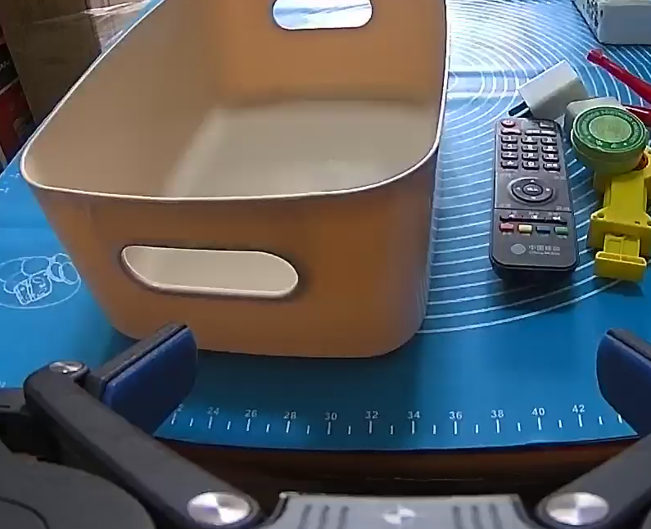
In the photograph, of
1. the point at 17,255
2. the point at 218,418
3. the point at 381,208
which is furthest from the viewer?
the point at 17,255

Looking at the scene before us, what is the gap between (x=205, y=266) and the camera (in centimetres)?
36.2

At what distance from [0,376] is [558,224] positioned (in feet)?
1.090

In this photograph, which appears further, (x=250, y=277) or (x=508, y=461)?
(x=250, y=277)

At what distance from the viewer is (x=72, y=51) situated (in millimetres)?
1082

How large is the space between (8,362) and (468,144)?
13.41 inches

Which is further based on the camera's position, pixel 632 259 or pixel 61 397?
pixel 632 259

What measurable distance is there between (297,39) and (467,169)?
0.179m

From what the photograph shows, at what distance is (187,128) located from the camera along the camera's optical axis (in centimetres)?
44.6

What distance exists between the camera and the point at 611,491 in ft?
0.206

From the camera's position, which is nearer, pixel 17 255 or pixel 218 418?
pixel 218 418

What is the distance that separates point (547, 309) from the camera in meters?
0.309

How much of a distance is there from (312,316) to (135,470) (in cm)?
20.0

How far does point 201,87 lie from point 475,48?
10.14 inches

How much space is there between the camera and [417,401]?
0.281 metres

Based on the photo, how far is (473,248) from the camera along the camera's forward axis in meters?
0.349

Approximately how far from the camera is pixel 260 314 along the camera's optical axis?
0.903 feet

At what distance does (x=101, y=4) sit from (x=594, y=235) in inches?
40.90

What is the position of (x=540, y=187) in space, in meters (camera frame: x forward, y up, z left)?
(0.347, 0.044, -0.128)

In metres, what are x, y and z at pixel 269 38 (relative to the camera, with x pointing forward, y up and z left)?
(0.469, 0.181, 0.048)

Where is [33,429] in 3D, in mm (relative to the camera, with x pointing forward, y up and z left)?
(92, -28, 49)

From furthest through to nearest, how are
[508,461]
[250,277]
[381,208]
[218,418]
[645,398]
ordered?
[250,277] → [218,418] → [508,461] → [381,208] → [645,398]

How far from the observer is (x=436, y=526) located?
0.061 meters
